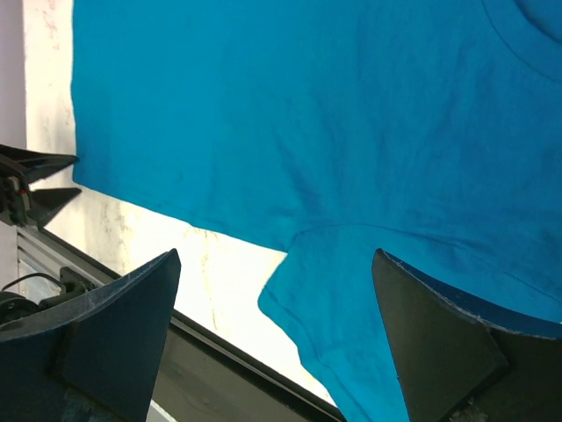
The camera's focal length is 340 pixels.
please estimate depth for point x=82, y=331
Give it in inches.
about 3.0 inches

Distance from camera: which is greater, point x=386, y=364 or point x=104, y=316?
point x=386, y=364

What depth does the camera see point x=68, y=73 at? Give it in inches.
about 20.1 inches

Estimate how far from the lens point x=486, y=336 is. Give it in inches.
about 2.7 inches

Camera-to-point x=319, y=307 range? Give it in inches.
about 11.6 inches

